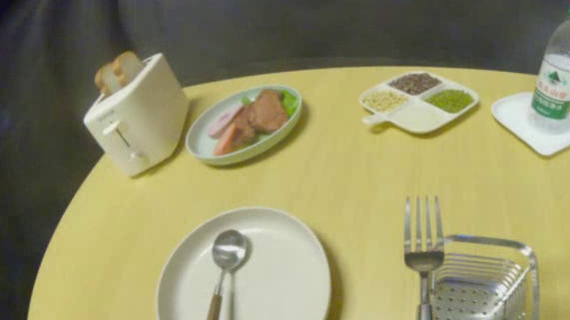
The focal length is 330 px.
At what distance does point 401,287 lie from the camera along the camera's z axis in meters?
0.276

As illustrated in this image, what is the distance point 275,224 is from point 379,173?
14.9 cm

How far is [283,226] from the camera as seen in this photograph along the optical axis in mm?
369

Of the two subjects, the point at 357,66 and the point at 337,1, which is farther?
the point at 357,66

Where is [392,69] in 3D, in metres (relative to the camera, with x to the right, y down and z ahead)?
(0.198, -0.215, 0.617)

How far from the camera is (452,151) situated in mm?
390

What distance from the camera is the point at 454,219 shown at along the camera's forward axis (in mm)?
310

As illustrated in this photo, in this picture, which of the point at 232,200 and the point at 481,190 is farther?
the point at 232,200

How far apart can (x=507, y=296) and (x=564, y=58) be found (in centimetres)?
33.5

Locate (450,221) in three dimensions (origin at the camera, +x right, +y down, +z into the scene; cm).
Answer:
(17.5, 7.4, 31.0)

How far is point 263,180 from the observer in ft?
1.542

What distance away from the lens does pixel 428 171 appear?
0.376 m

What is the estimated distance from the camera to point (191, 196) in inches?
19.94

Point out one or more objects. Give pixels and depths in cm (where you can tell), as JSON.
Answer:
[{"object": "fork", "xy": [423, 247]}, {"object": "water bottle", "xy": [561, 68]}, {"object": "wire cutlery holder", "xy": [489, 298]}, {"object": "white coaster", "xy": [539, 123], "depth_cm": 35.1}, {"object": "white toaster", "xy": [135, 113]}, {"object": "cream plate", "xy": [283, 288], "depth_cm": 31.9}]

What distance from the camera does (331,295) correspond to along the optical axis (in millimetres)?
300

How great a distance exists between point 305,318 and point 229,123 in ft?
1.326

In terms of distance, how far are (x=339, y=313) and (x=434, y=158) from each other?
253mm

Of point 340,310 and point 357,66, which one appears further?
point 357,66
